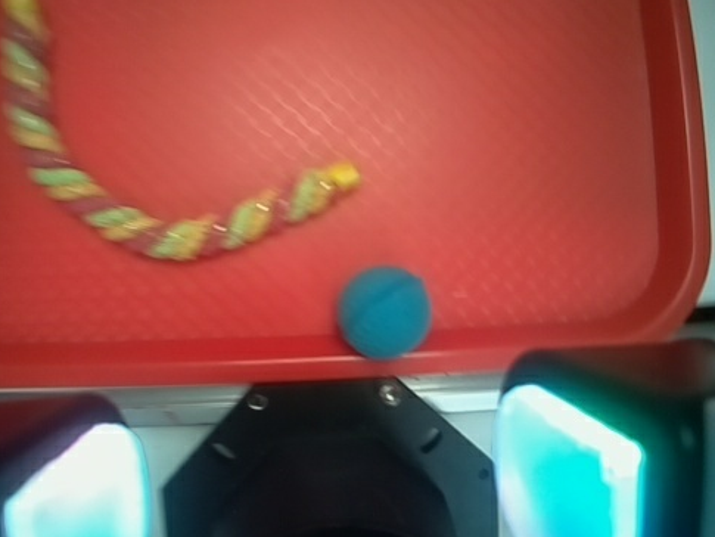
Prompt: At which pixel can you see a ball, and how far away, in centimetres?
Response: [385, 312], 19.4 cm

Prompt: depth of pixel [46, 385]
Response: Approx. 20.8 cm.

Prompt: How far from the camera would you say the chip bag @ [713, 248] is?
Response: Not in view.

